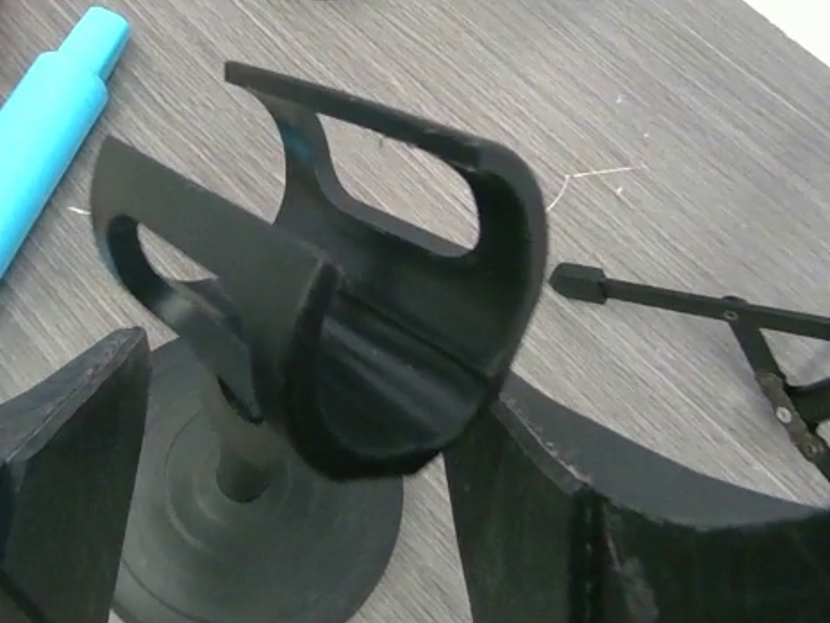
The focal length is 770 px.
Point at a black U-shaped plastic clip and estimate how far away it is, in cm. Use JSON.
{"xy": [354, 322], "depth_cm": 10.3}
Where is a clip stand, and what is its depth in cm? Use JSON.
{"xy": [332, 268], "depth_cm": 7.2}
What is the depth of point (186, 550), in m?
0.24
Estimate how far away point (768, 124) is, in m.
0.36
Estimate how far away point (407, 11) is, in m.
0.37
